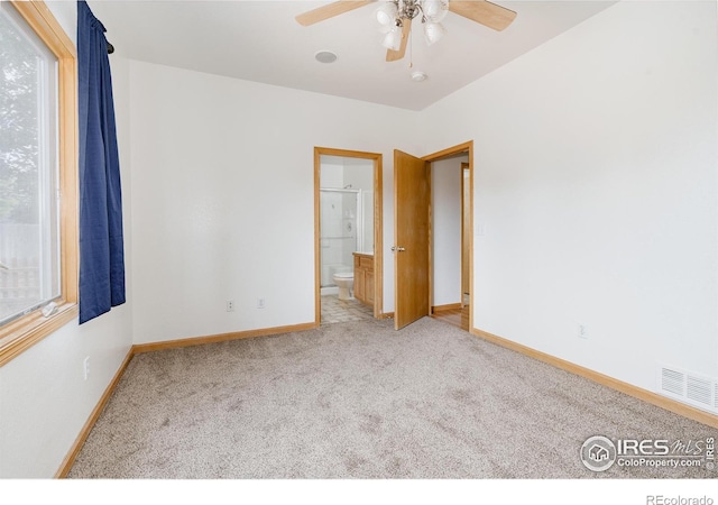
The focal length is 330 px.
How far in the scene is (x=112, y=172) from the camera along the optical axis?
2.23m

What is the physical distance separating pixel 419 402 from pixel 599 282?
158 centimetres

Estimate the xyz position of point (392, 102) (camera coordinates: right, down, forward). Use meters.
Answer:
(0.41, -1.84, 4.07)

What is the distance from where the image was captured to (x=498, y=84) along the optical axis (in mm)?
3195

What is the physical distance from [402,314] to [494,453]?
219cm

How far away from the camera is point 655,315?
2113mm

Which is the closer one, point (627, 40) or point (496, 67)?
point (627, 40)

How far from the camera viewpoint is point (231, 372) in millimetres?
2633

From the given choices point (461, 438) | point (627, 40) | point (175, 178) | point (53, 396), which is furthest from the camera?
point (175, 178)

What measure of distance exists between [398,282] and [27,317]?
298 cm

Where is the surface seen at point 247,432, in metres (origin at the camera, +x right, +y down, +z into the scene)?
(-0.61, 0.98, 1.81)

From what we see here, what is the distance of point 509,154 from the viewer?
10.2ft

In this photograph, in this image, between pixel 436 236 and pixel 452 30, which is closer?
pixel 452 30

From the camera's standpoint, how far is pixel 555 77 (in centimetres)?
268

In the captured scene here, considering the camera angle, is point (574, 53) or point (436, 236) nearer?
point (574, 53)

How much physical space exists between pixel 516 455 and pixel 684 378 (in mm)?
1255

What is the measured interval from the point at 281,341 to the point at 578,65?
3.47 m

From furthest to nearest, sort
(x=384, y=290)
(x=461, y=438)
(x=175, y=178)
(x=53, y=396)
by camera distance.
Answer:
1. (x=384, y=290)
2. (x=175, y=178)
3. (x=461, y=438)
4. (x=53, y=396)

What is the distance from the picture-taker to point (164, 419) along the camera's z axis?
196cm

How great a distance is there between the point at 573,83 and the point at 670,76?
2.05 feet

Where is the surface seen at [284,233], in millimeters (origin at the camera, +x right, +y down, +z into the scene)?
(-818, -203, 3639)

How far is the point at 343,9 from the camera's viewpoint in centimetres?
183

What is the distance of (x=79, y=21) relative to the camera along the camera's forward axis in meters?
1.80
